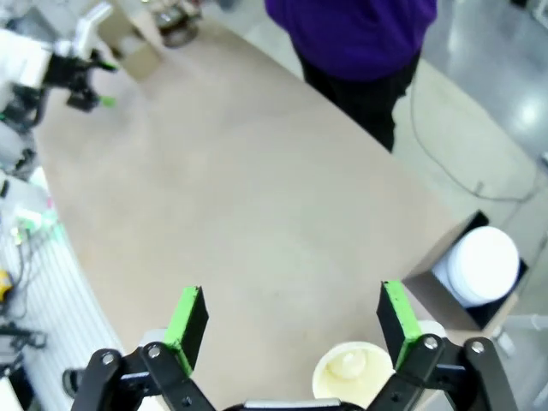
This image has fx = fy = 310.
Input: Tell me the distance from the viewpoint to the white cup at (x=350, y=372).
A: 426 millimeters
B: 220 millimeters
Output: A: 426 millimeters
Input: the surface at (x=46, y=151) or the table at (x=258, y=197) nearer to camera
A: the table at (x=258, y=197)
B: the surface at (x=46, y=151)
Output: A: the table at (x=258, y=197)
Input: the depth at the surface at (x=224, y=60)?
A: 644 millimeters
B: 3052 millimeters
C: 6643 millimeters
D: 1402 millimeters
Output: A: 644 millimeters
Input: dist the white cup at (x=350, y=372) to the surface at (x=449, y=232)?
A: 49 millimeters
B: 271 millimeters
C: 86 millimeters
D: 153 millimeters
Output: B: 271 millimeters
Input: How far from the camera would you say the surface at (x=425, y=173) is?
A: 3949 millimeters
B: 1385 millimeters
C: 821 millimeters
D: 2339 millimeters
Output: B: 1385 millimeters
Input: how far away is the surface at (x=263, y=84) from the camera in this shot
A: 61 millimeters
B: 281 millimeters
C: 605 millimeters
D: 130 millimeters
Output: C: 605 millimeters
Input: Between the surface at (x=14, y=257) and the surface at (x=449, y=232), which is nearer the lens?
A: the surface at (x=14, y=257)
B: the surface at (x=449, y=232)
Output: B: the surface at (x=449, y=232)
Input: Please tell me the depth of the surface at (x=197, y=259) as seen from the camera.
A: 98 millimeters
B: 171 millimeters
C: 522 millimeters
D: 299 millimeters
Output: C: 522 millimeters
